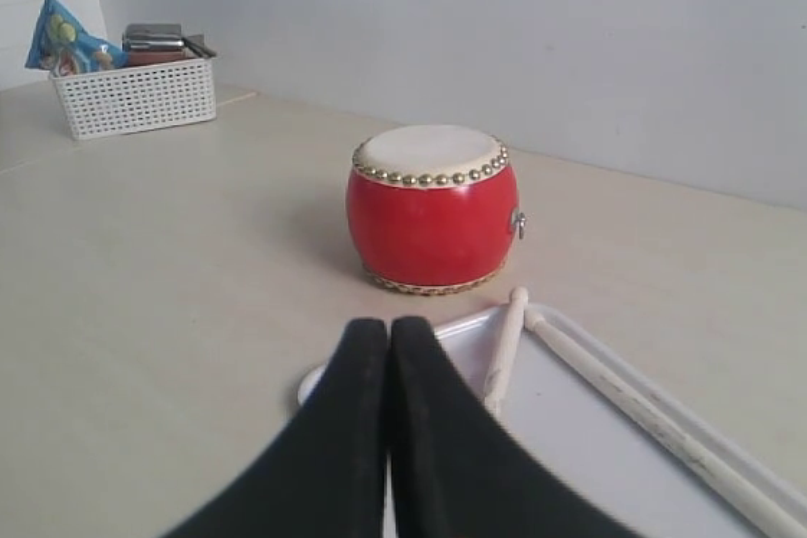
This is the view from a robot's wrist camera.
Prompt: With left and right reversed by mistake, which of the drum at (436, 219) or the whitish drumstick at (702, 461) would be picked as 'the one on the right'?
Response: the drum

Prompt: If you number the objects in this photo along a horizontal line so that the drum at (436, 219) gets a larger number than the whitish drumstick at (702, 461), do you start counting from the left or right?
Response: right

Prompt: A scanner reads this picture one horizontal line at a time, beginning with the top line. Which of the drum at (436, 219) or the whitish drumstick at (702, 461) does it reach first?
Response: the drum

